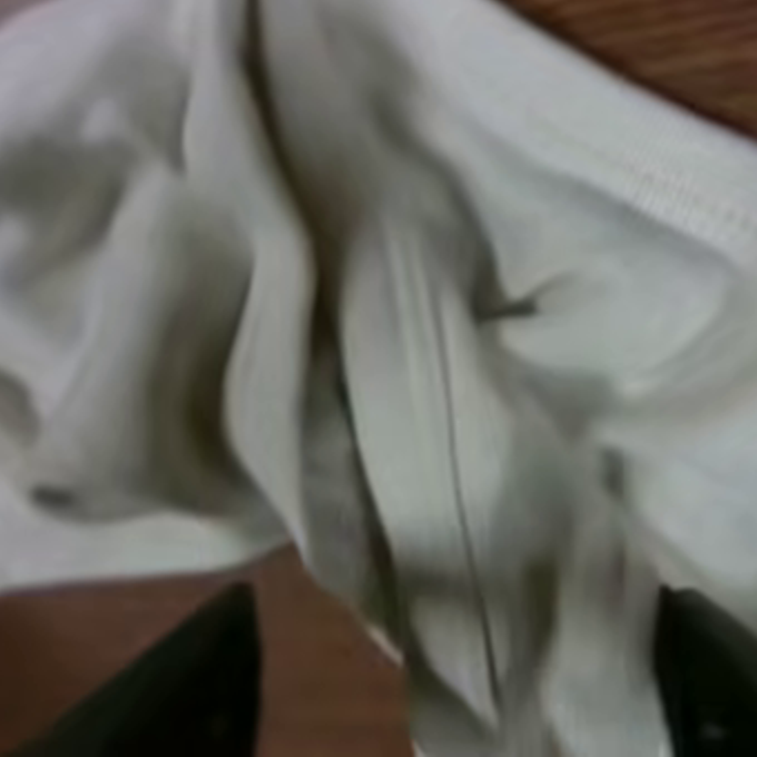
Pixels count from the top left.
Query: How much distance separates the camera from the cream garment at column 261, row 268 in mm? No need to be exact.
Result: 114 mm
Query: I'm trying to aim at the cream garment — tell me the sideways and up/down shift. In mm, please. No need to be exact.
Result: Left 34 mm, up 36 mm
